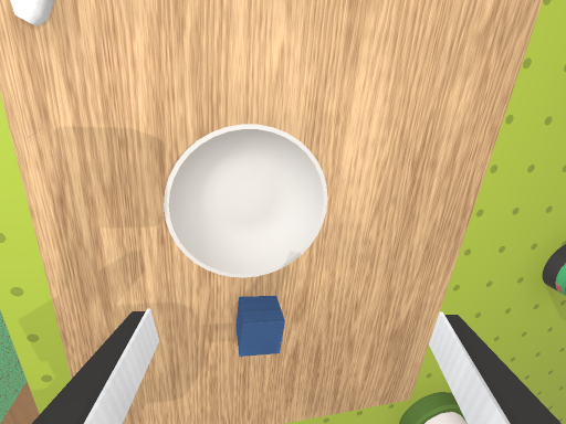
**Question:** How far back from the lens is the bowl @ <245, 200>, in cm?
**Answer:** It's roughly 22.7 centimeters from the lens.

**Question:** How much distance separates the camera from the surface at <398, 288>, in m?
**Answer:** Estimated at 0.305 meters.

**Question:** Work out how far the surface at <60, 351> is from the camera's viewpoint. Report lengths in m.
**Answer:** About 0.244 meters.

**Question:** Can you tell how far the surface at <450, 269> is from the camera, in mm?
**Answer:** It's roughly 312 millimeters from the lens.

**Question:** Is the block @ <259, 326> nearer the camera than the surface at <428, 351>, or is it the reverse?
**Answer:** Should be the block @ <259, 326>.

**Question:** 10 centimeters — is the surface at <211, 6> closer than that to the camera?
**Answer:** no

